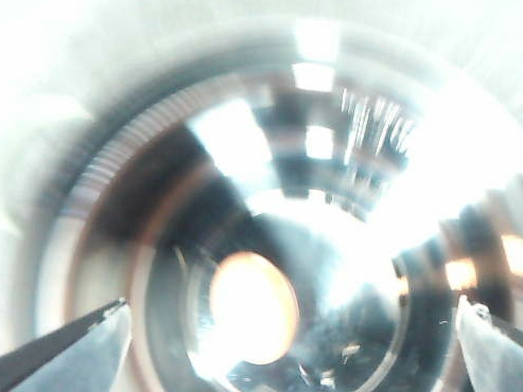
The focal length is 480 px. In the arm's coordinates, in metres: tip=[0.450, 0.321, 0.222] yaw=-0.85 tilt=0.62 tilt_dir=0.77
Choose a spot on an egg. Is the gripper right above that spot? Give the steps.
Egg: at (255, 307)
Going straight down, the gripper lands at: (310, 328)
Error right in the image ≈ -0.035 m
Error up in the image ≈ 0.012 m
Image right, in the arm's axes = (cos(yaw), sin(yaw)) = (cos(-0.85), sin(-0.85)) = (0.660, -0.751)
Image up, in the arm's axes = (-sin(yaw), cos(yaw)) = (0.751, 0.660)
Move = error right × image right + error up × image up = -0.035 × (0.660, -0.751) + 0.012 × (0.751, 0.660) = (-0.014, 0.034) m
New position = tip + move = (0.450, 0.321) + (-0.014, 0.034) = (0.436, 0.355) m
Length of the move = √((-0.014)² + 0.034²) = 0.037 m
Lined up (within 0.02 m)? 0.037 ≥ 0.02, so no
